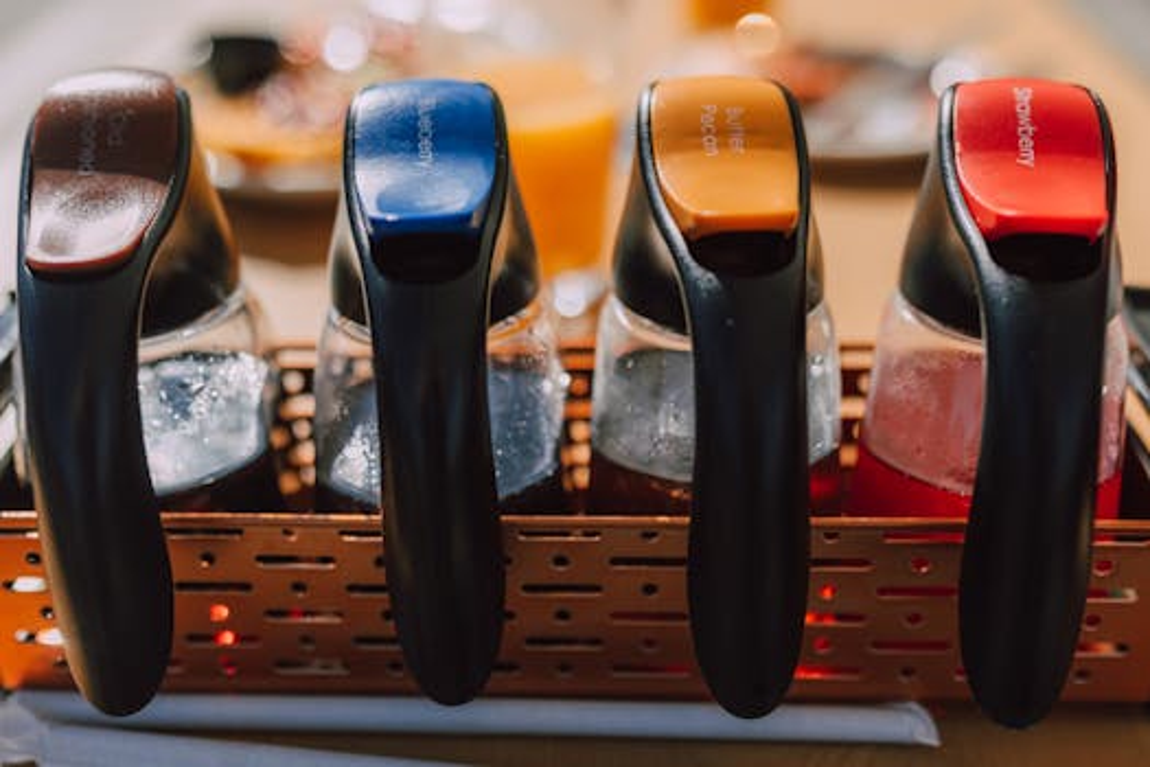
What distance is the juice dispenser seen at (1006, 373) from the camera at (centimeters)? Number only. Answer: 48.3
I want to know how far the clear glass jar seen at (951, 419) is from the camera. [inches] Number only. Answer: 21.9
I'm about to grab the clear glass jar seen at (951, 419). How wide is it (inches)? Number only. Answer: 2.8
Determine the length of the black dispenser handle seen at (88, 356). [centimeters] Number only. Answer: 15.5
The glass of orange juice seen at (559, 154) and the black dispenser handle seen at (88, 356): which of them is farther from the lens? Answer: glass of orange juice
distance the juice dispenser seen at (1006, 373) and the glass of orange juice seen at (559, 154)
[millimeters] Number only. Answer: 350
